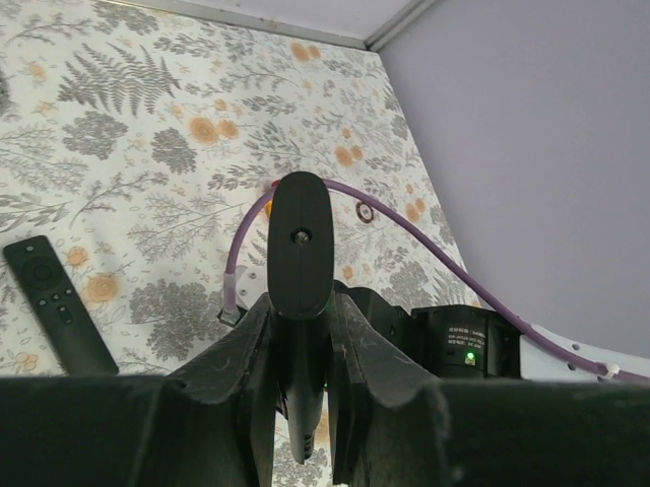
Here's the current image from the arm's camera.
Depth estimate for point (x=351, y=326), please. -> 11.1 centimeters
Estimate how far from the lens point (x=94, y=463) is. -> 3.3 centimeters
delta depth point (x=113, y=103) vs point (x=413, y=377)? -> 42.6 centimeters
